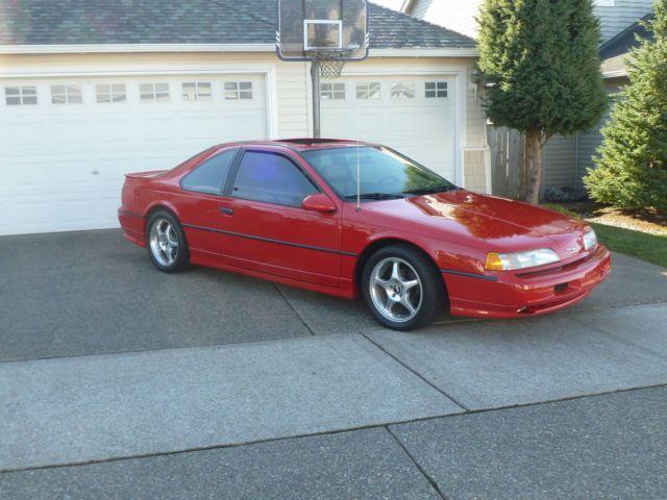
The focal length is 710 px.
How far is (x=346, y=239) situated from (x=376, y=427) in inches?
84.4

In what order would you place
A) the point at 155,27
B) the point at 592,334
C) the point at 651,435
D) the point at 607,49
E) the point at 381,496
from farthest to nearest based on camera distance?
1. the point at 607,49
2. the point at 155,27
3. the point at 592,334
4. the point at 651,435
5. the point at 381,496

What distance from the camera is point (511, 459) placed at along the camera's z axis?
3.48 m

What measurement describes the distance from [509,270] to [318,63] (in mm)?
5877

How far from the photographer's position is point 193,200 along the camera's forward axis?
22.9ft

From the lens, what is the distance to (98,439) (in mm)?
3734

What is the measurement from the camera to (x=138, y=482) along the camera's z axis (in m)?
3.30

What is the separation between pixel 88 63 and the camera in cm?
1012

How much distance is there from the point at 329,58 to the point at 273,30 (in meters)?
1.53

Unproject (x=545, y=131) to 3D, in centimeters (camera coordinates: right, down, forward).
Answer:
(344, -192, 1145)

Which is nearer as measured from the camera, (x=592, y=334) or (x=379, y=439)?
(x=379, y=439)

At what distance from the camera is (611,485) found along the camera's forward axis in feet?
10.6

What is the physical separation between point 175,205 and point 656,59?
804 centimetres

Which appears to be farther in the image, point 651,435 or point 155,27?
point 155,27

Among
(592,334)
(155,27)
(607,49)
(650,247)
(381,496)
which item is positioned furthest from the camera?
(607,49)

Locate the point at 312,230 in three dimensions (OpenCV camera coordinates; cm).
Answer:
(-18, -16, 593)

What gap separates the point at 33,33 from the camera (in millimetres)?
10109

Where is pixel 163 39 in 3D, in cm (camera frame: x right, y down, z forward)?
(-249, -309, 1034)

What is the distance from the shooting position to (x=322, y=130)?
11125mm

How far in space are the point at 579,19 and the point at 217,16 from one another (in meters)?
5.69

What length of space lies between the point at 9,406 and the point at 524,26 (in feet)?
30.4

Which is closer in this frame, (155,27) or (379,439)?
(379,439)

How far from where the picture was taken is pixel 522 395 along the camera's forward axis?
4270mm
